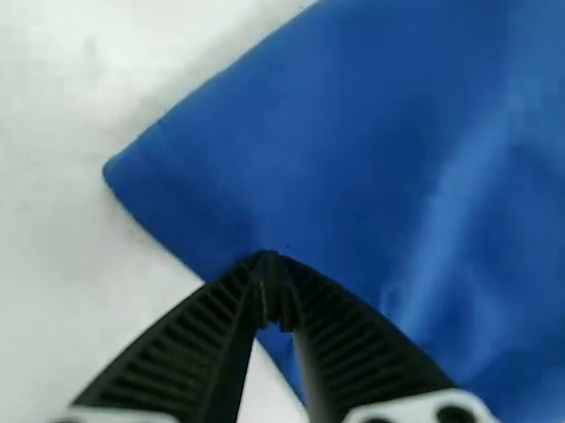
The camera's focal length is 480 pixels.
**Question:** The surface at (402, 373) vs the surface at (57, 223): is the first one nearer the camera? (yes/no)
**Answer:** yes

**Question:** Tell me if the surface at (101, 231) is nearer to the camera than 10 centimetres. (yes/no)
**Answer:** no

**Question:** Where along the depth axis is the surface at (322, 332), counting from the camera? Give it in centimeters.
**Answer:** 9.8

